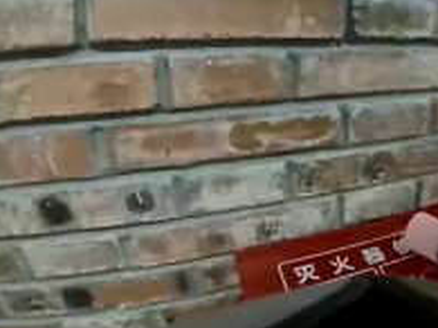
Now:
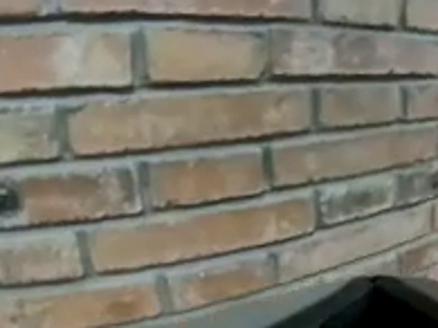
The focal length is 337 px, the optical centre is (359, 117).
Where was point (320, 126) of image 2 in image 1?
out of view
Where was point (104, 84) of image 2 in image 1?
out of view
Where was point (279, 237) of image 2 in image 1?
[302, 35]
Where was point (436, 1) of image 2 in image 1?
out of view
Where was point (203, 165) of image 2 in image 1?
out of view
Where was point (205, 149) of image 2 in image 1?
out of view
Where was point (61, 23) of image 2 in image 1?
out of view
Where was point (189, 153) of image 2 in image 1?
out of view
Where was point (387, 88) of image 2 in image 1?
out of view
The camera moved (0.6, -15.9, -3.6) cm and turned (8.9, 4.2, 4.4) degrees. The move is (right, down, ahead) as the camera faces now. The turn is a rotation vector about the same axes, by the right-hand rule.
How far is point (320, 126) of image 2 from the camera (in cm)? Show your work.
Same point in image 1: out of view, so can't triangulate
Depth ~ 37.2 cm
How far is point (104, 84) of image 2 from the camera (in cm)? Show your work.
Same point in image 1: out of view, so can't triangulate
Depth ~ 25.3 cm
